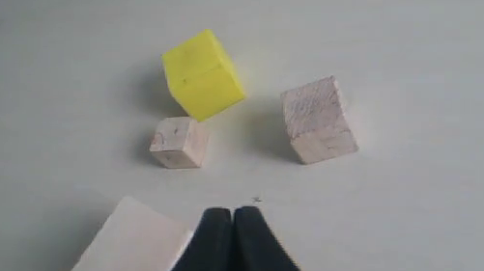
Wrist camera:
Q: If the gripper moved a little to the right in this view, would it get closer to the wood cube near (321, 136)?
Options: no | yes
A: yes
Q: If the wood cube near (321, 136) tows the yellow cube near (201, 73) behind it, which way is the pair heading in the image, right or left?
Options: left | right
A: right
